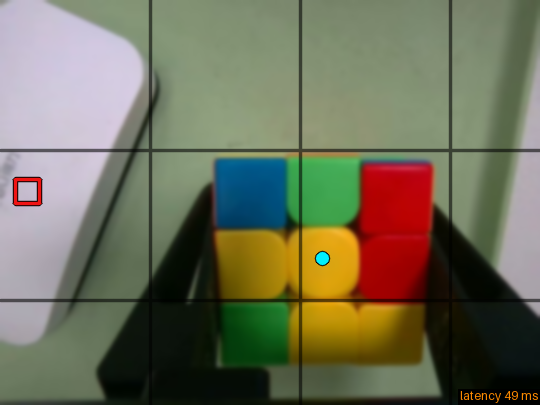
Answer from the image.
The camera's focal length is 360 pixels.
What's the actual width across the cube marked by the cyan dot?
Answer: 20 mm.
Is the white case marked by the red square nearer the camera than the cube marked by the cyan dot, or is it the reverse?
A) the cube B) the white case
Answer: A
